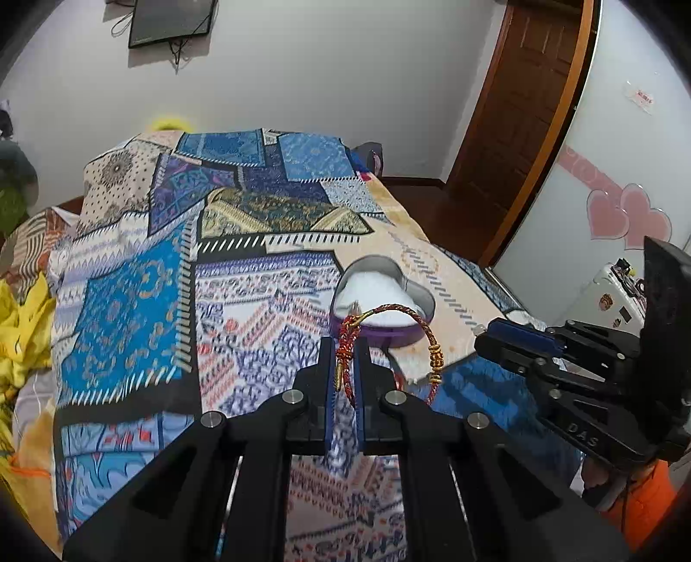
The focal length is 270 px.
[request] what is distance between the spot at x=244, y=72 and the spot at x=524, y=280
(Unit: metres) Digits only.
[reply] 1.713
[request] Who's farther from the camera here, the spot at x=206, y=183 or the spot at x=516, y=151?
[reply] spot at x=516, y=151
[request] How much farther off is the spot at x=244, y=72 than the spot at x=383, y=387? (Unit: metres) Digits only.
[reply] 0.851
